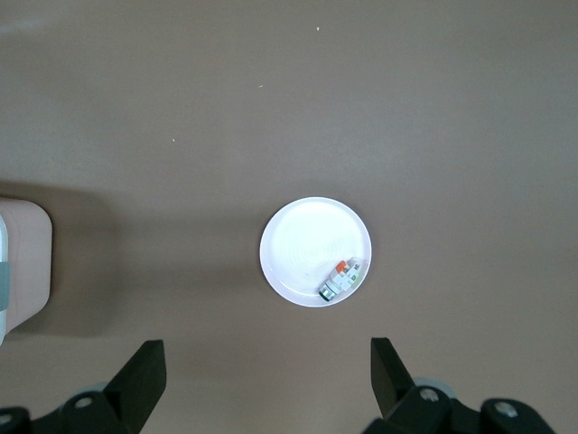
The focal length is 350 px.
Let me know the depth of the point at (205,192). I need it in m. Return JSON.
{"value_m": 0.584}
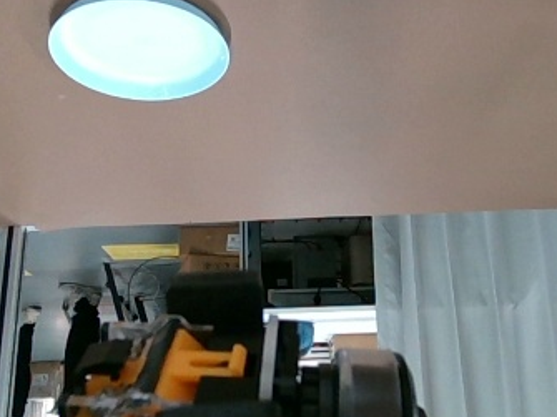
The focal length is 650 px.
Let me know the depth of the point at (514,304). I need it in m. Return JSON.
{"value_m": 2.214}
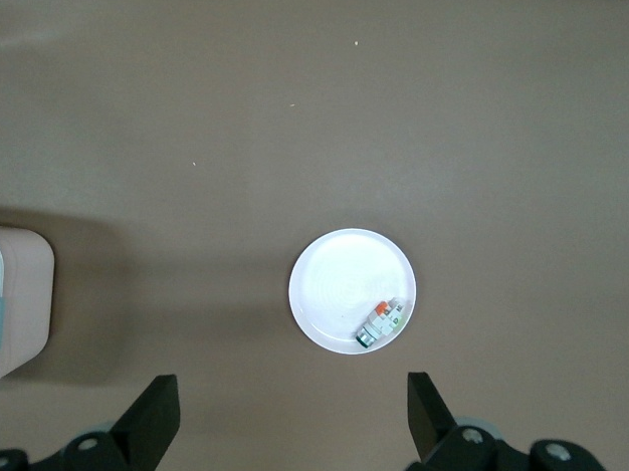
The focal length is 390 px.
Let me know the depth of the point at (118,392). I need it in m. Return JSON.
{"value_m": 0.593}
